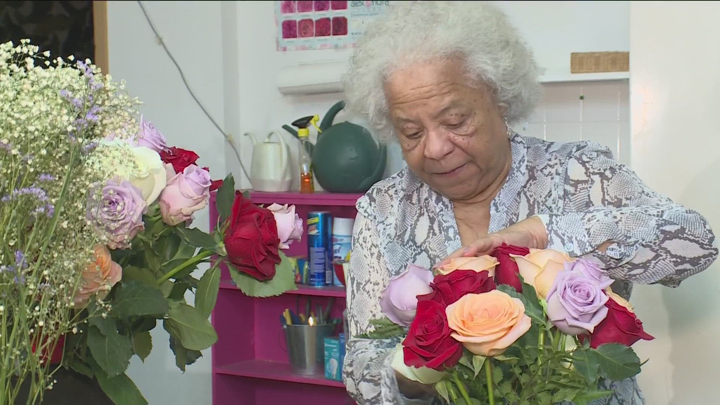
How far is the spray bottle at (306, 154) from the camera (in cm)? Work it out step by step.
Opposite edges: (305, 116), (301, 192)
True span ≈ 29.6 cm
Apparent span = √((305 - 301)² + (192 - 116)²) = 76 px
Focal length ≈ 760 px
Distance = focal length × true span / apparent span = 760 × 29.6 / 76 = 296.0 cm
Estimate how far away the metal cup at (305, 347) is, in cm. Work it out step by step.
Opposite edges: (308, 324), (308, 375)
True span ≈ 19.0 cm
Apparent span = 375 - 324 = 51 px
Distance = focal length × true span / apparent span = 760 × 19.0 / 51 = 283.1 cm
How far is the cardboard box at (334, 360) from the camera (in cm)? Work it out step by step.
Opposite edges: (340, 334), (340, 381)
True span ≈ 17.1 cm
Apparent span = 381 - 334 = 47 px
Distance = focal length × true span / apparent span = 760 × 17.1 / 47 = 276.5 cm
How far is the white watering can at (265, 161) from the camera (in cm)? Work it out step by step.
Opposite edges: (271, 131), (271, 191)
True span ≈ 23.1 cm
Apparent span = 191 - 131 = 60 px
Distance = focal length × true span / apparent span = 760 × 23.1 / 60 = 292.6 cm
